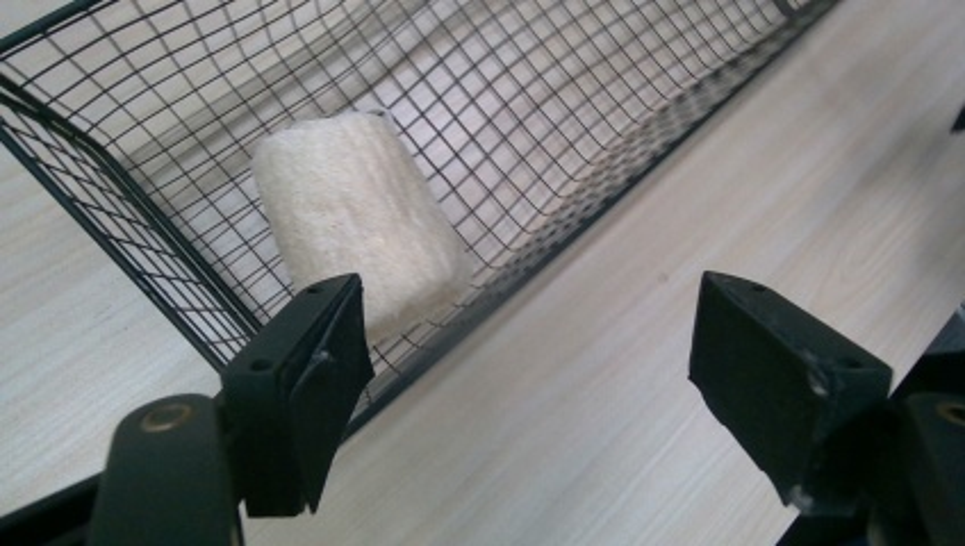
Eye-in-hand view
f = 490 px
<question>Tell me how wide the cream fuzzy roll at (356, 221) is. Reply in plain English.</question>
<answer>In reality, the cream fuzzy roll at (356, 221) is 2.2 inches wide.</answer>
